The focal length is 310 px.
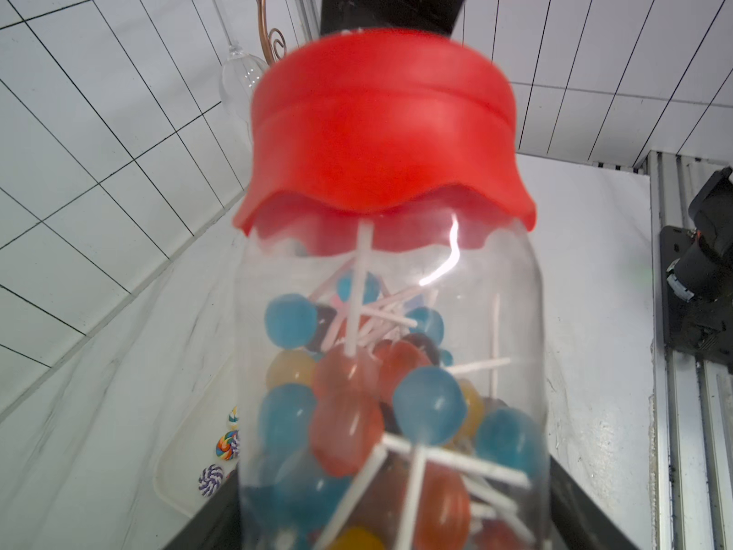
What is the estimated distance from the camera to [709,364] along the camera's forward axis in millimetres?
315

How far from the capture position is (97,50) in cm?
43.5

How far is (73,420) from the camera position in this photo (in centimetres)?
40.0

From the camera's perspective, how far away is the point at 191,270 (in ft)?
1.71

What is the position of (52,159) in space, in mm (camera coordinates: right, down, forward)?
(-388, -135, 426)

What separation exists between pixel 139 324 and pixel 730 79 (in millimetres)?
948

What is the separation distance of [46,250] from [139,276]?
0.11m

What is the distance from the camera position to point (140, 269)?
545mm

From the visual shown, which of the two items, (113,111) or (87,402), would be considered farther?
(113,111)

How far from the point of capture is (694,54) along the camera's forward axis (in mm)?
428

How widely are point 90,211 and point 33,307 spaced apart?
13.5 cm

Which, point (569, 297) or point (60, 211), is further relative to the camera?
point (60, 211)

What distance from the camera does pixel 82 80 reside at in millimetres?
430

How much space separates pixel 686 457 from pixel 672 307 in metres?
0.16

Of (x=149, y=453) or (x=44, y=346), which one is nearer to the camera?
(x=149, y=453)

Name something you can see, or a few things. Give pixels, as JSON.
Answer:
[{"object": "jar", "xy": [387, 357]}]

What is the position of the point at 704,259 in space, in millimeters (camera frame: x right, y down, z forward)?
(387, -17, 318)

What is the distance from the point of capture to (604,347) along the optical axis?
347mm
